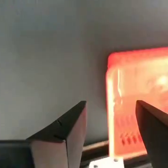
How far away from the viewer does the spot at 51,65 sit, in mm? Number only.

163

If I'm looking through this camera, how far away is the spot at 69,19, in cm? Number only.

14.4

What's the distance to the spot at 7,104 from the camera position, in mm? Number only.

180

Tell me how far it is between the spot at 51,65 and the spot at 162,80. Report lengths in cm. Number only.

13.1

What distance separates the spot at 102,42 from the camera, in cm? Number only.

15.6

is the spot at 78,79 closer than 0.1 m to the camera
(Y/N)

N

